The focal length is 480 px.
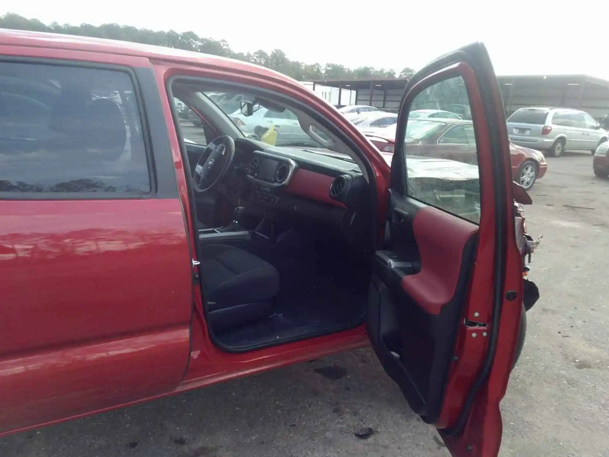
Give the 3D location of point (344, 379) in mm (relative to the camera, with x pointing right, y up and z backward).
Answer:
(241, -900, -2834)

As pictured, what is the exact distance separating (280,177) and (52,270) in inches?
74.5

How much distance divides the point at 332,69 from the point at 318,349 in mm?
47651

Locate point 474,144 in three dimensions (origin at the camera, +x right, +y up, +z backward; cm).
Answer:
(65, 32, -184)

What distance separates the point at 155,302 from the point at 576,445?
7.08 feet

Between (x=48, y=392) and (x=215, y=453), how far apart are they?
909 millimetres

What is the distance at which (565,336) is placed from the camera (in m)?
3.46

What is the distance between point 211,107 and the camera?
12.2 feet

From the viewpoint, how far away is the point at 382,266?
7.66ft

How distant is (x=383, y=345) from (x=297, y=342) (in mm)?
421

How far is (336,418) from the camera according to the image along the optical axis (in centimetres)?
249

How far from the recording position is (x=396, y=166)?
100 inches

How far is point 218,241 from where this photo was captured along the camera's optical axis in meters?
3.44

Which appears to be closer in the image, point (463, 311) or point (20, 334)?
point (20, 334)

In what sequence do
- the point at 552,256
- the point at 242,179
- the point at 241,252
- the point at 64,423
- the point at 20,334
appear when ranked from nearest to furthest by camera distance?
the point at 20,334
the point at 64,423
the point at 241,252
the point at 242,179
the point at 552,256

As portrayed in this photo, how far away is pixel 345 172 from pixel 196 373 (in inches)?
56.3

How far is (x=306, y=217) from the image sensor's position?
323 centimetres

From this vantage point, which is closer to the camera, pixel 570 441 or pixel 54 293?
pixel 54 293

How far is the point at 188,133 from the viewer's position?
3.63 meters

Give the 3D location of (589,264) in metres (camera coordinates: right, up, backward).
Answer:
(2.99, -0.38, -5.07)

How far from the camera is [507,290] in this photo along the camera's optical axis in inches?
69.8

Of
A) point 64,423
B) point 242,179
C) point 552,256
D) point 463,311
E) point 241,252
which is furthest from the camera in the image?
point 552,256
